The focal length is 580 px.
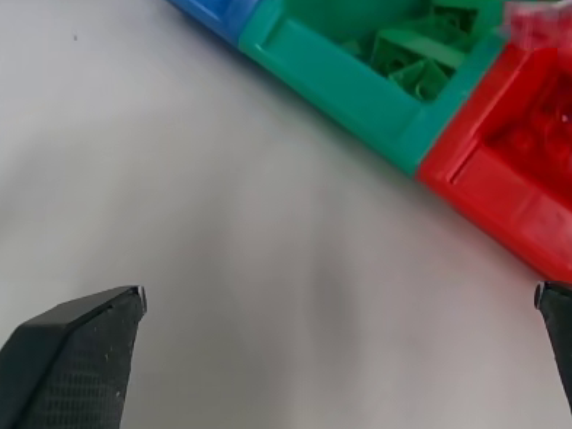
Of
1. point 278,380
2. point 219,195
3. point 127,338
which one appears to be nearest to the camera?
point 127,338

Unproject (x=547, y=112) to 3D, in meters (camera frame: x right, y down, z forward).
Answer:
(0.117, -0.046, 0.254)

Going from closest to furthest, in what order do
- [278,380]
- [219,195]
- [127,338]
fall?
1. [127,338]
2. [278,380]
3. [219,195]

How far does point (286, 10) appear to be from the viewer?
295mm

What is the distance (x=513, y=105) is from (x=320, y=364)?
0.459 ft

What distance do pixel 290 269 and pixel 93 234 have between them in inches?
3.35

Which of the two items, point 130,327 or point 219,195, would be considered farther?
point 219,195

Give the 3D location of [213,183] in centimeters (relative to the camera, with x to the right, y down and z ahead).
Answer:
(-3.4, -1.4, 27.9)

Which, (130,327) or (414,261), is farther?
(414,261)

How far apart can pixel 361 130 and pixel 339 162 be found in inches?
1.44

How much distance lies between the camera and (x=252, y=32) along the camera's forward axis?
11.60 inches

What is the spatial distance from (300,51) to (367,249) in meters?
0.102

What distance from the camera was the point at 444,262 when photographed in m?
0.260

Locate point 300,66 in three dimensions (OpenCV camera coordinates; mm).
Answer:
(7, -71, 282)

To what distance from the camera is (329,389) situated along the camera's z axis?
0.207 meters

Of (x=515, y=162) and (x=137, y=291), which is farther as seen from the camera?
(x=515, y=162)

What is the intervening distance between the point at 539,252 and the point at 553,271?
0.010m

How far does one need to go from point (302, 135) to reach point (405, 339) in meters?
0.132

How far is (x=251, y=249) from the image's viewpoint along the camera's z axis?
0.826ft

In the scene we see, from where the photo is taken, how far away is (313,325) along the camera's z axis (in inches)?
8.92

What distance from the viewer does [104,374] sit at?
83 millimetres

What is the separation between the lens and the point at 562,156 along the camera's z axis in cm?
23.5

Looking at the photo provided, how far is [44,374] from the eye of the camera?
2.60 inches
